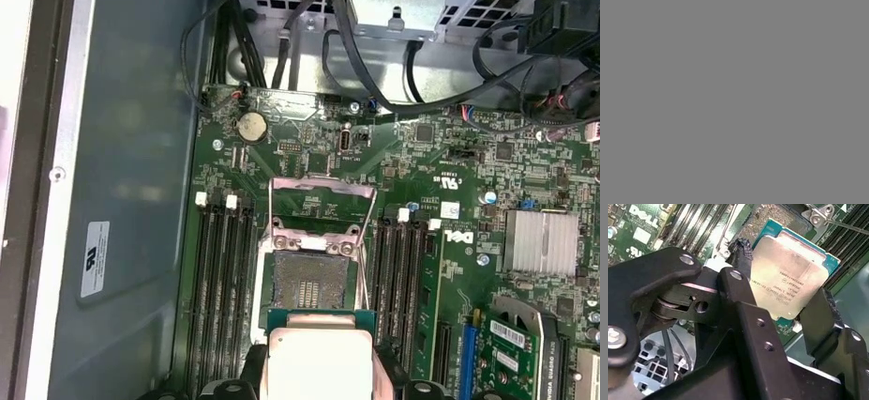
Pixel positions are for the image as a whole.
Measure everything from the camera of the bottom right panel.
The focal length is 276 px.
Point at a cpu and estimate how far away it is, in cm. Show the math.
Position in the image: (793, 273)
Endpoints: (752, 255), (814, 293)
Size in pixels = √((814 − 752)² + (293 − 255)²) = 73 px
Physical size ≈ 4.2 cm
Depth = focal length × physical size ÷ size in pixels = 276 × 4.2 ÷ 73 = 15.9 cm
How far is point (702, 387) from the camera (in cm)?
6.6
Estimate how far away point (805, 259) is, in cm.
14.5
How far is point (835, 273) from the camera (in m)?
0.266
